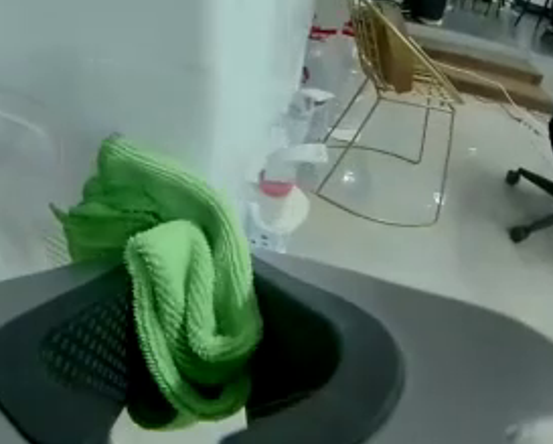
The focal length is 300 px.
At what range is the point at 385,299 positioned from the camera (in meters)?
0.09

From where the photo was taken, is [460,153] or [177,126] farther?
[460,153]

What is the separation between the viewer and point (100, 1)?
56mm

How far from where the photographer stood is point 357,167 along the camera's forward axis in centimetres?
130.2

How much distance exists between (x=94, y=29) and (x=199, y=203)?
0.209 ft

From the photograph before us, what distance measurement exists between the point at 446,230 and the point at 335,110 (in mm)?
654

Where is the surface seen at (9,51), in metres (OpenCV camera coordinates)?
(-0.106, -0.060, 0.078)

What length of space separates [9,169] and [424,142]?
5.420 feet

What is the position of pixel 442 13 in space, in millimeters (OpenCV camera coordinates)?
(1574, -1633, 2209)

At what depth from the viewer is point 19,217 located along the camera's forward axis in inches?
6.23

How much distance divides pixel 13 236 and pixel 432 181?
1412 millimetres

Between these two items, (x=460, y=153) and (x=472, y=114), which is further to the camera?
(x=472, y=114)

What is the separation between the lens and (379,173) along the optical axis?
1293 mm

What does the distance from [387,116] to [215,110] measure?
172.4cm

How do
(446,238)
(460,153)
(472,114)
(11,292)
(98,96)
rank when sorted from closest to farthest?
(11,292) < (98,96) < (446,238) < (460,153) < (472,114)

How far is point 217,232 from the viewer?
98 mm

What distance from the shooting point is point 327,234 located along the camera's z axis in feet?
3.49

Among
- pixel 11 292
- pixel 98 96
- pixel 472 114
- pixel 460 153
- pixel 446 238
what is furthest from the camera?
pixel 472 114

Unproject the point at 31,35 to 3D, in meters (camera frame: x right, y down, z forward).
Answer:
(-0.091, -0.064, 0.074)

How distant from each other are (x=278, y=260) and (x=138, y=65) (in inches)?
2.94

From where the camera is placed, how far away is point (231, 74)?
0.08 metres

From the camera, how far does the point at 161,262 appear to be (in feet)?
0.28
